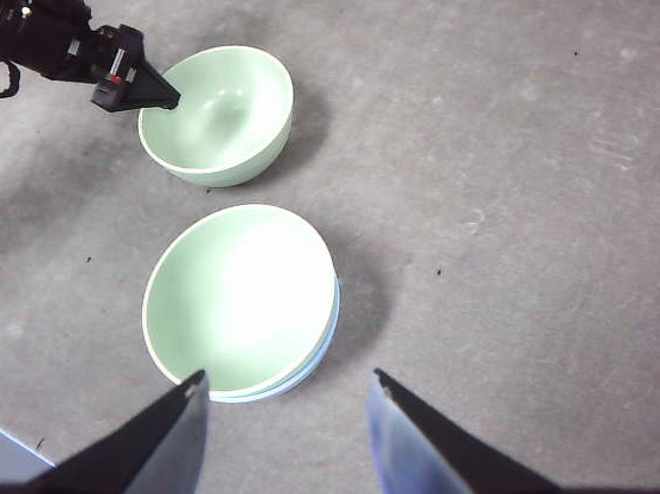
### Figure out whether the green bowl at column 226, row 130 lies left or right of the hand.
left

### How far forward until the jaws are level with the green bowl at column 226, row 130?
40.9 cm

